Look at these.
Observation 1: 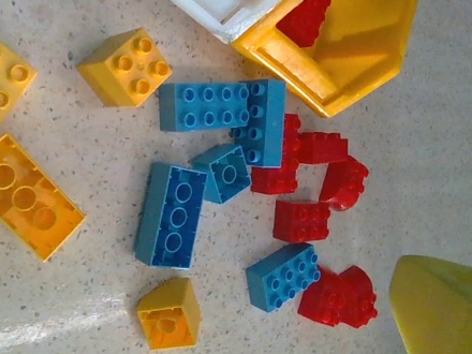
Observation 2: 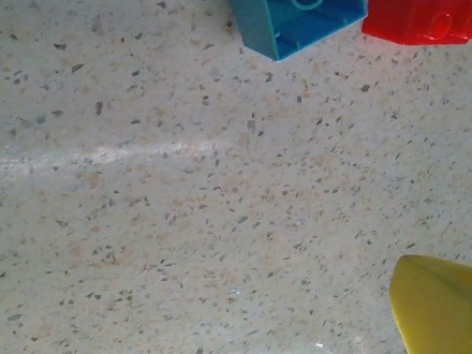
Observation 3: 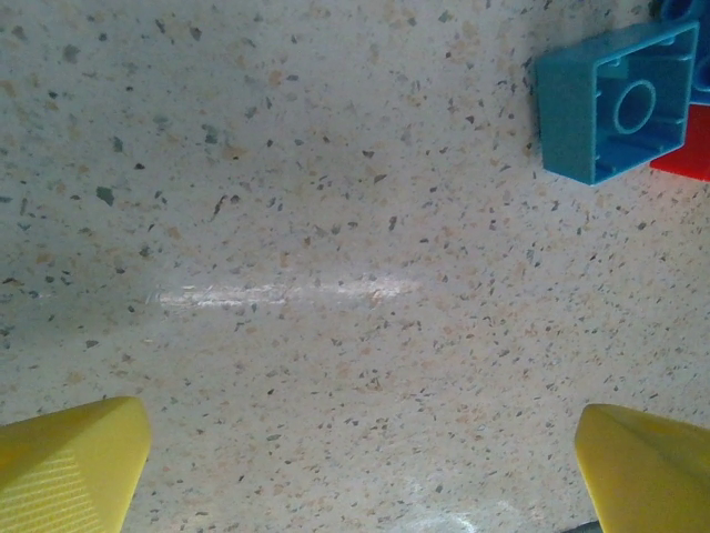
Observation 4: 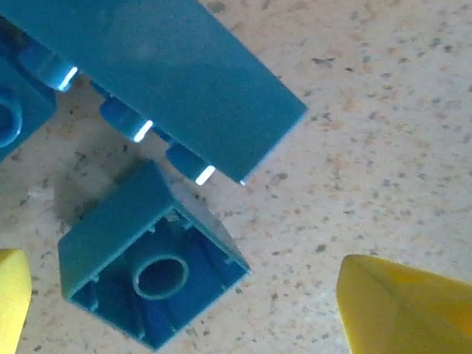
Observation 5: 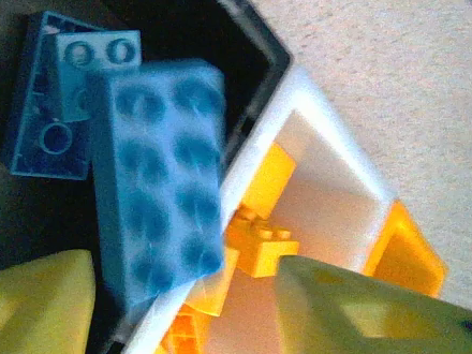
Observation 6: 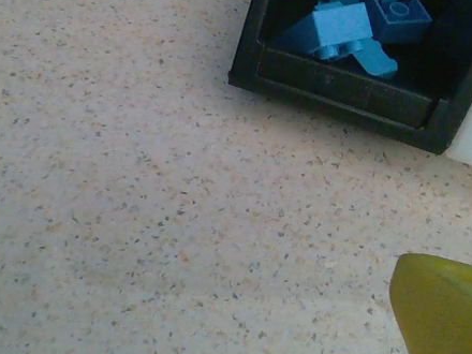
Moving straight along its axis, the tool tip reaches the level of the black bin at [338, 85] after 14 centimeters.
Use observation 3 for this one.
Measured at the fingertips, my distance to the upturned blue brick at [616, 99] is 10 centimeters.
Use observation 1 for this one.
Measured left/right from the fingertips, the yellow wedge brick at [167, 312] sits 1 centimeter to the left.
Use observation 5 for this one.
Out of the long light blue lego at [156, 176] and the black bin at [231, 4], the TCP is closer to the long light blue lego.
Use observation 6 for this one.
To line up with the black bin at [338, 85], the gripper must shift right.
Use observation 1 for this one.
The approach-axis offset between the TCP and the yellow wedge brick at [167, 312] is 11 centimeters.
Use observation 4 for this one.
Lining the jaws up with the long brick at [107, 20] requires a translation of 1 centimeter to the left and 6 centimeters up.
